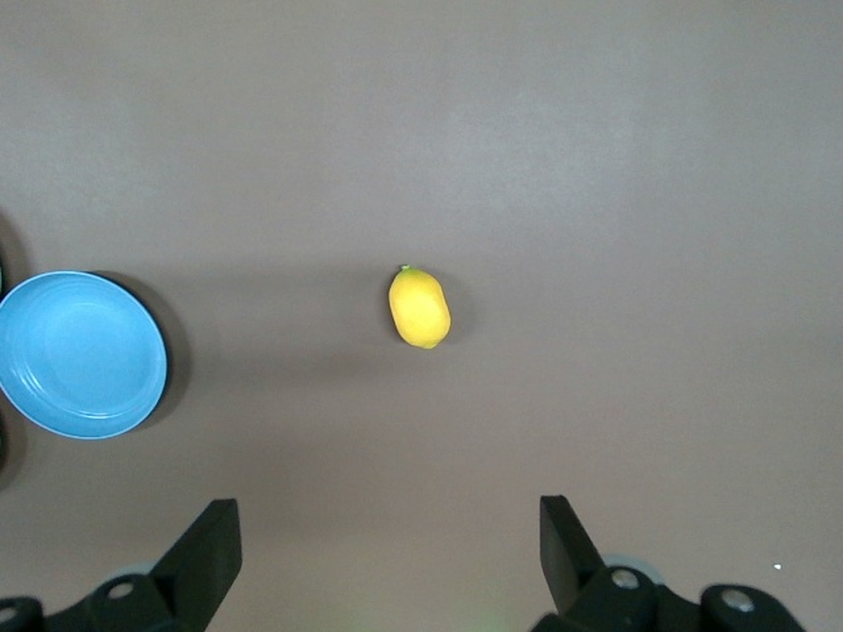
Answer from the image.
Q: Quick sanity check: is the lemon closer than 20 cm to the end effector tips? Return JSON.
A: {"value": false}
